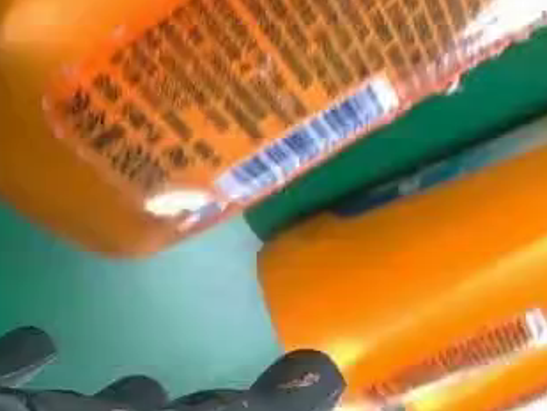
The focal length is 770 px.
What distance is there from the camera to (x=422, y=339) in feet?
0.902

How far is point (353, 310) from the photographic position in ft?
0.891

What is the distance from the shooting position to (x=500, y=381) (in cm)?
36.6

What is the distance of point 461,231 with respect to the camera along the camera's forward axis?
10.58 inches

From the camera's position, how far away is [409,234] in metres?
0.274

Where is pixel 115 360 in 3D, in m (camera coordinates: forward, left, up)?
(0.381, 0.080, -0.079)

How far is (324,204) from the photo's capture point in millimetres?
308

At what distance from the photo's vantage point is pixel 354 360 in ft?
0.903

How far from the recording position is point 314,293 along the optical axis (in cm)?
27.6

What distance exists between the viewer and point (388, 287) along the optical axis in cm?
27.0

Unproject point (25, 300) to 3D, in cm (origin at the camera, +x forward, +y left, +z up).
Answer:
(29.6, 10.0, -3.8)
